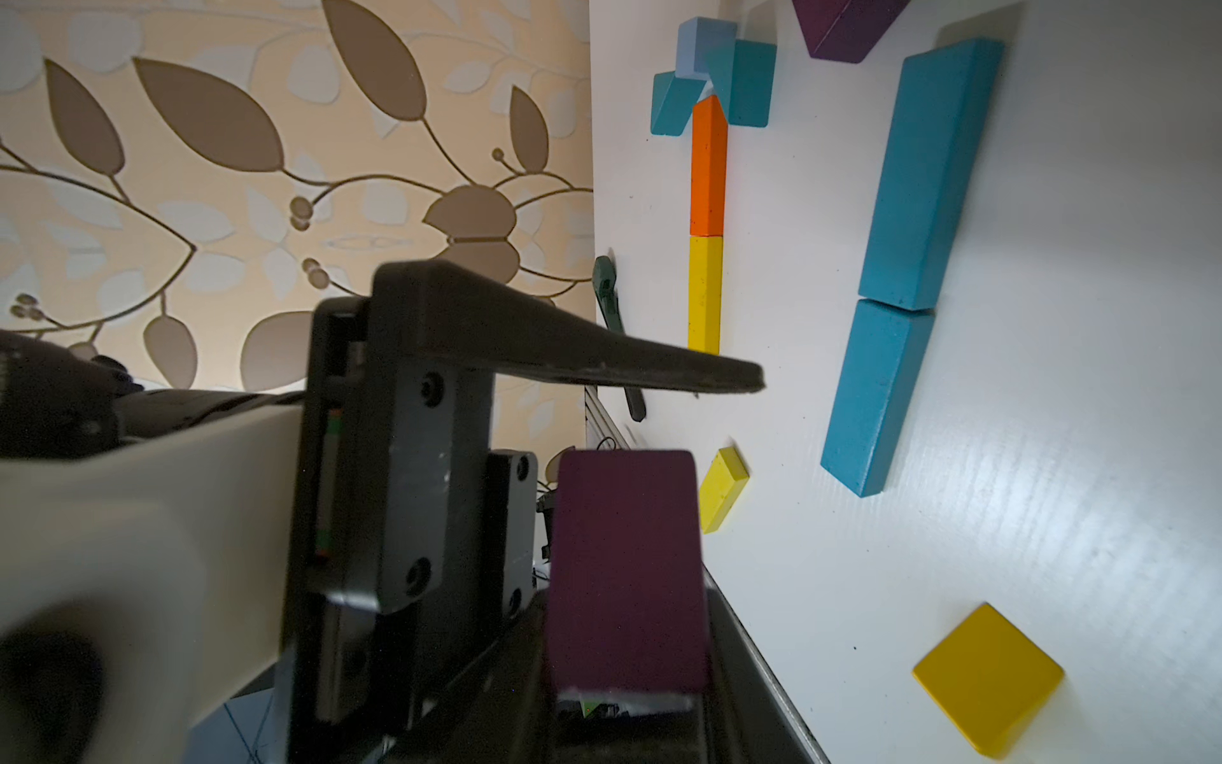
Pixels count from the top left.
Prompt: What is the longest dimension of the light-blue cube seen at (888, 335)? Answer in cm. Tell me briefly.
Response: close to 8.6 cm

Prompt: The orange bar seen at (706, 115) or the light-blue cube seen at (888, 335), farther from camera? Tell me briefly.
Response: The orange bar is farther.

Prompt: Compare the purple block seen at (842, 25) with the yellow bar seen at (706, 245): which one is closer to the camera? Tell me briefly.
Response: Looks like the purple block.

